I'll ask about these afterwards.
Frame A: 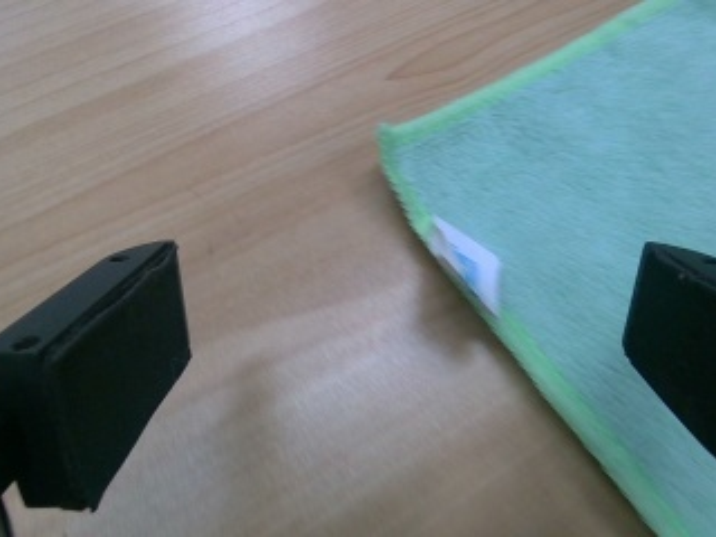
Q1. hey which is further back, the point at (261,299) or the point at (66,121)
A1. The point at (66,121)

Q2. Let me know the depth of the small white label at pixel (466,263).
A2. 0.132 m

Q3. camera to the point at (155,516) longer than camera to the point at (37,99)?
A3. No

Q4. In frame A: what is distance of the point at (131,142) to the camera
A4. 0.160 m

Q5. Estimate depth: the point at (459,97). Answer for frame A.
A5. 0.164 m

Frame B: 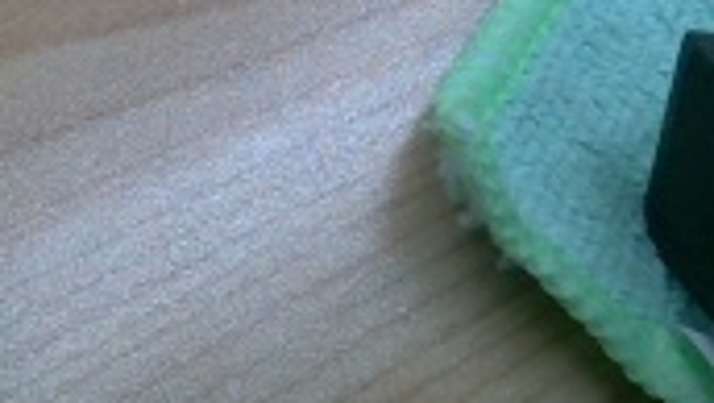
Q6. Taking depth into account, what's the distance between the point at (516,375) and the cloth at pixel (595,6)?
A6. 0.041 m

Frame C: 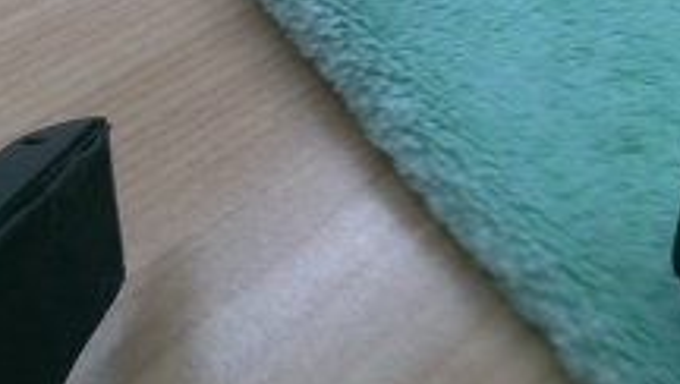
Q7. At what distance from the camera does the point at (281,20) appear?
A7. 0.128 m

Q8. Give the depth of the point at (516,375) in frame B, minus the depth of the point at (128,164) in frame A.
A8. -0.056 m

